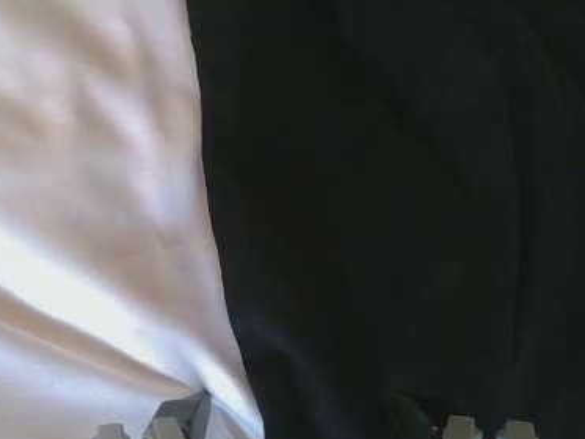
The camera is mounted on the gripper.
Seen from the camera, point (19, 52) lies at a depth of 8.9 in.
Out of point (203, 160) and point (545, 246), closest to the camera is point (203, 160).
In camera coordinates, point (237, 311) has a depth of 8.5 in.
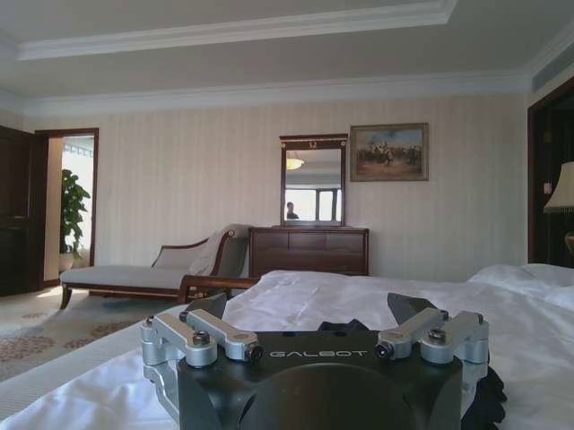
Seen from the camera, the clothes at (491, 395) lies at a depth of 17.7 in.
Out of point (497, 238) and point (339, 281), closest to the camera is point (339, 281).
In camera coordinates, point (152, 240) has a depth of 161.2 in.
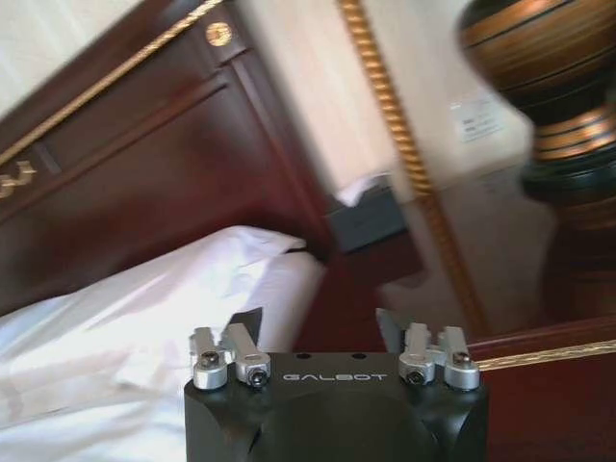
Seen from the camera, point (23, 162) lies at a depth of 39.5 in.
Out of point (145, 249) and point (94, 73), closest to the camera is point (94, 73).
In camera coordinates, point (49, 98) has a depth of 35.2 in.
